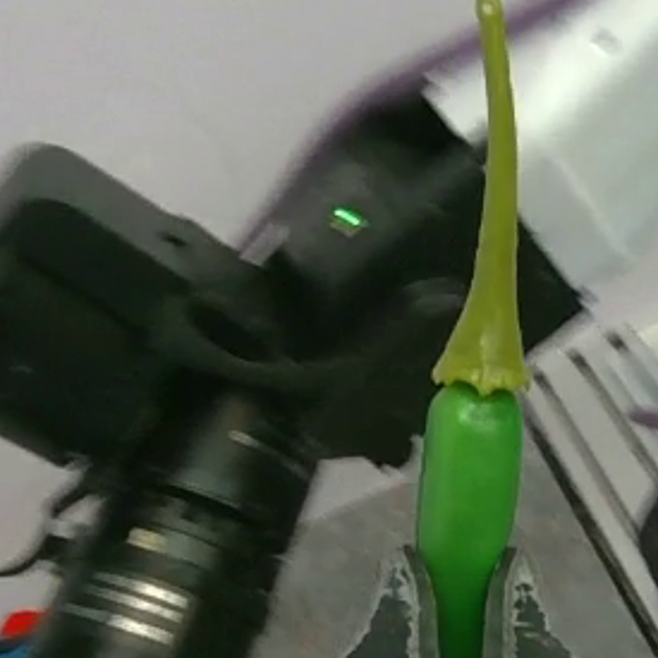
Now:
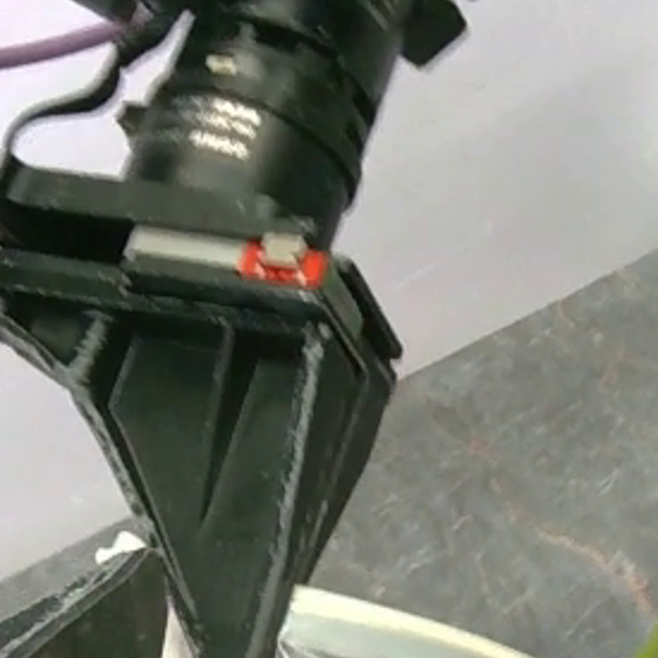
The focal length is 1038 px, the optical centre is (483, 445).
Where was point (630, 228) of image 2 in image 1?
hidden
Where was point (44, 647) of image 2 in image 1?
on the gripper
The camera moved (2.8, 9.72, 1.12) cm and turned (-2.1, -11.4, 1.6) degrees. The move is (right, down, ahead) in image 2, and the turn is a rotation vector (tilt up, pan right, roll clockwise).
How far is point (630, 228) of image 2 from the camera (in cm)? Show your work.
Same point in image 1: hidden, so can't triangulate
Depth ≈ 70.6 cm
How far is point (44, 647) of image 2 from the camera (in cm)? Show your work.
Same point in image 1: it moves with the camera, so can't triangulate
Depth ≈ 10.7 cm
